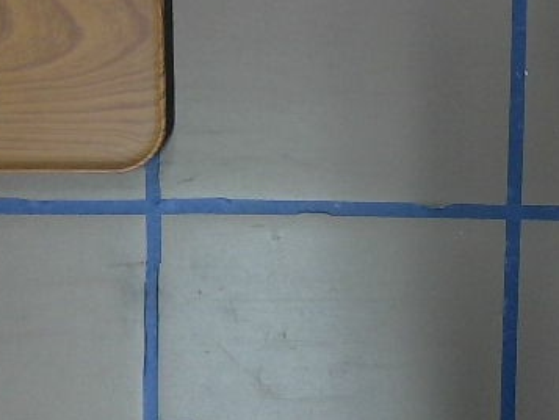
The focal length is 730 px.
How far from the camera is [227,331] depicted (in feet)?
1.65

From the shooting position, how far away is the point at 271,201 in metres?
0.49

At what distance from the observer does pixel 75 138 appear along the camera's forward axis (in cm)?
50.0

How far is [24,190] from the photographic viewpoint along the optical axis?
51.0 cm

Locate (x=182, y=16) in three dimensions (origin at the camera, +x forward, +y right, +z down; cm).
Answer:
(48.8, -6.4, -12.9)

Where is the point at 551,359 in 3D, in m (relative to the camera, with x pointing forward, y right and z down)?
(0.481, 0.184, 0.102)

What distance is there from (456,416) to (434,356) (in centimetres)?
4.4

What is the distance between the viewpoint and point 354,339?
49.4cm

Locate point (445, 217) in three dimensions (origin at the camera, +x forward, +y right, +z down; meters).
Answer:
(0.480, 0.111, 0.005)

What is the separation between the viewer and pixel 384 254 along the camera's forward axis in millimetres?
487

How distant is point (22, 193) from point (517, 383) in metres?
0.36

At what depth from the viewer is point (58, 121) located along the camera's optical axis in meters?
0.50

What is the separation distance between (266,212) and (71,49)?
0.17 metres

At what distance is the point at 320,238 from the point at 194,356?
0.384 feet

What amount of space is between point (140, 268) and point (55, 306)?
63 mm

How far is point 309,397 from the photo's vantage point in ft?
1.64

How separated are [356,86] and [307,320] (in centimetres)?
16.1

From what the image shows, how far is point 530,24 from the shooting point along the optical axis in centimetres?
46.3
